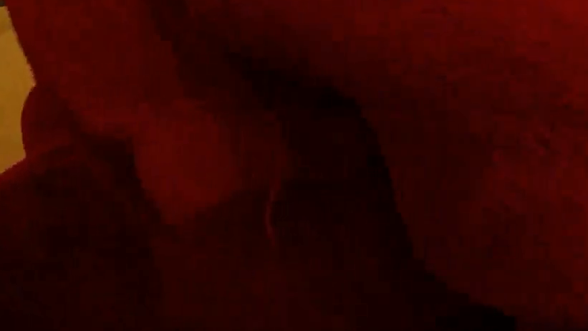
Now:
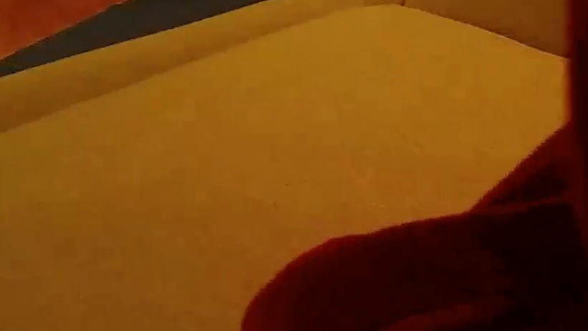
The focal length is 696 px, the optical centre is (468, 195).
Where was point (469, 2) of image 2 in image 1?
out of view
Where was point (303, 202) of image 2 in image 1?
hidden
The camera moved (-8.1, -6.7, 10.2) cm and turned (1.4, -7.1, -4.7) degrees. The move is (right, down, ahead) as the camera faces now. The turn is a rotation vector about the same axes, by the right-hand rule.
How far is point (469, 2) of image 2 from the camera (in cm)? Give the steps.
In image 1: out of view, so can't triangulate
Depth ≈ 65.5 cm
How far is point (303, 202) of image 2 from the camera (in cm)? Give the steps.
In image 1: hidden, so can't triangulate
Depth ≈ 36.4 cm
